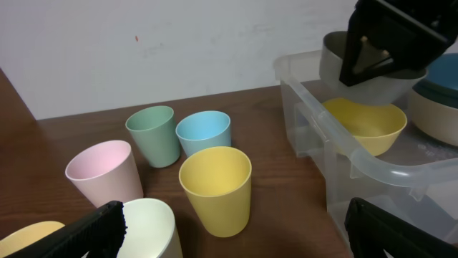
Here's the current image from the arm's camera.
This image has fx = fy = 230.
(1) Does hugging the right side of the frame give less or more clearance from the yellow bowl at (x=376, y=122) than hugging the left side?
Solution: less
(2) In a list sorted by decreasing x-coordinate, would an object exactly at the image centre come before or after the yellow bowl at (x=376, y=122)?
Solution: after
